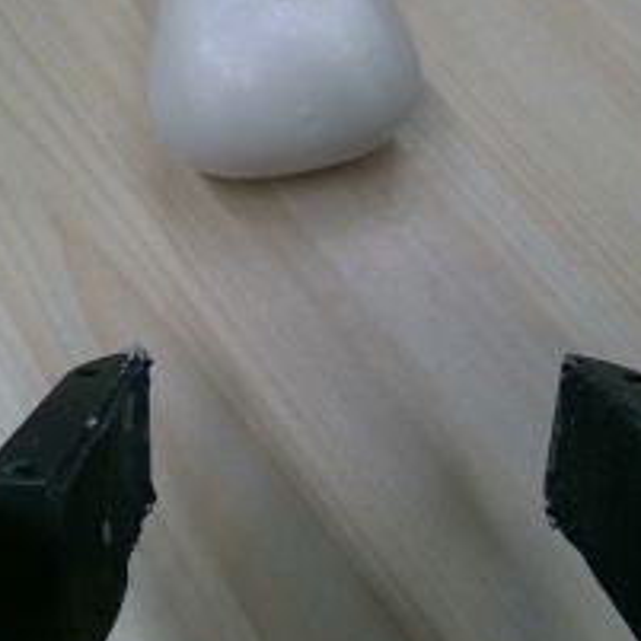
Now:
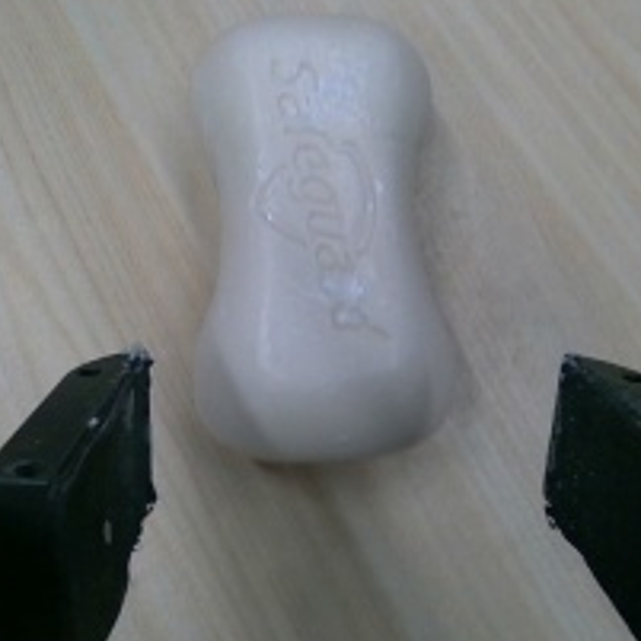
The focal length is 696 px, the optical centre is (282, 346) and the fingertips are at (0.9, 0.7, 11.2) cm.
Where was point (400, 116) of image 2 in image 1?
out of view
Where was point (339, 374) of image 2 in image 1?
[286, 41]
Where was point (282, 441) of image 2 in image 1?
[240, 132]
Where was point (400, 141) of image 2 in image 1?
out of view
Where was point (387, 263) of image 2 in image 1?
out of view
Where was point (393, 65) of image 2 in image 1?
out of view
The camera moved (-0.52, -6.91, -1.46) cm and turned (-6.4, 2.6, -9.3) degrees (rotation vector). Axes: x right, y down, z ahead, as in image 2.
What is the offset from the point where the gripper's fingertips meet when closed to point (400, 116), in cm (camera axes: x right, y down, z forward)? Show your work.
Match in image 1: out of view, so can't triangulate
Depth ≈ 13.6 cm
Right of the camera = (x − centre x) × depth ÷ focal length = (400 − 282) × 13.6 ÷ 696 = 2.3 cm
Down from the camera = (y − centre y) × depth ÷ focal length = (116 − 346) × 13.6 ÷ 696 = -4.5 cm
Offset = (right, down, depth) − fingertips = (2.3, -4.5, 13.6) − (0.9, 0.7, 11.2) = (1.4, -5.2, 2.4) cm
Between the fingers? no
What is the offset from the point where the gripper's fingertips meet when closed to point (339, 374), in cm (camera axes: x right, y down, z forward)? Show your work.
Match in image 1: (286, 41)
Lens distortion: small
Corrected for the turn = (286, 41) rotated by (6.4, -2.6, 9.3) degrees = (312, -54)
Parallax in y = -54 − 374 = -428 px
Pixels from centre = -54 − 346 = -400 px
Depth = (focal length × move down − pixels from centre × move ahead) ÷ parallax = (696 × (-6.91) − (-400) × (-1.46)) ÷ (-428) = (-4809.36 − 584) ÷ (-428) = -5393.36 ÷ (-428) = 12.6 cm
Right of the camera = (x − centre x) × depth ÷ focal length = (339 − 282) × 12.6 ÷ 696 = 1.0 cm
Down from the camera = (y − centre y) × depth ÷ focal length = (374 − 346) × 12.6 ÷ 696 = 0.5 cm
Offset = (right, down, depth) − fingertips = (1.0, 0.5, 12.6) − (0.9, 0.7, 11.2) = (0.1, -0.2, 1.4) cm
Between the fingers? maybe
